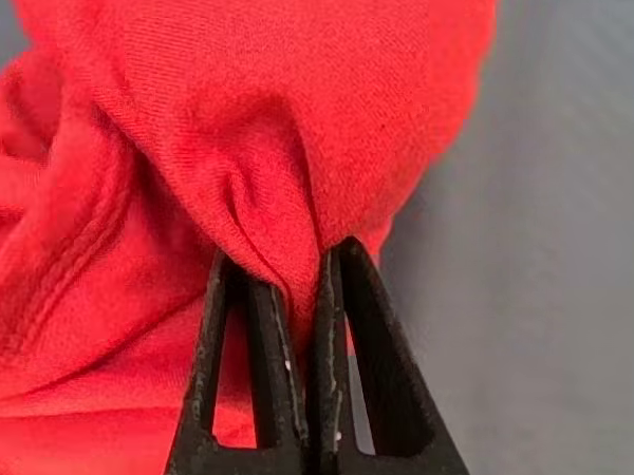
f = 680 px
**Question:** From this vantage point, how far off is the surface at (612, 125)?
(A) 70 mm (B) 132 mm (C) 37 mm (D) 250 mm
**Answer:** D

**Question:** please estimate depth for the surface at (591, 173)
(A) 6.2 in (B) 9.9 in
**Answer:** B

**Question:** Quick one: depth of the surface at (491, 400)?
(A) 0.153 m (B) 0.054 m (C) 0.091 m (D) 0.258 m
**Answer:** D

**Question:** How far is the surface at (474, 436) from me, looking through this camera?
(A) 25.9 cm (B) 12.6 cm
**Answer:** A

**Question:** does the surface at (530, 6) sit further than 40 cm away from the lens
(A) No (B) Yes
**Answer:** A

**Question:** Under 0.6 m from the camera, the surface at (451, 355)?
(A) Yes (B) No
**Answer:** A

